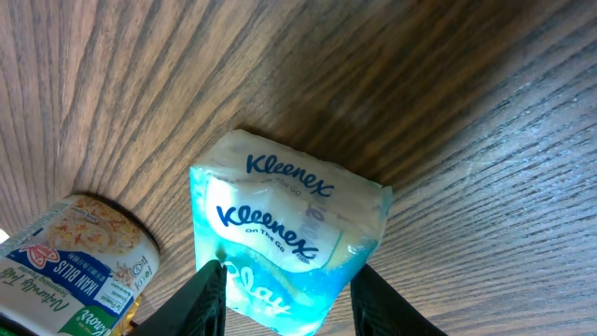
| camera range to pixel column 322, row 105 (centimetres) | 8 |
| pixel column 547, row 49 depth from viewpoint (centimetres) | 6 |
| depth at the brown wood-grain table at column 485, row 140 (centimetres) | 7 |
| pixel column 104, row 95 z-depth (centimetres) | 11 |
| pixel column 443, row 77 distance to camera (centimetres) | 7 |
| camera range to pixel column 318, row 48 (centimetres) | 7 |
| range the brown wood-grain table at column 485, row 140 to pixel column 495, row 173 (centimetres) | 1 |
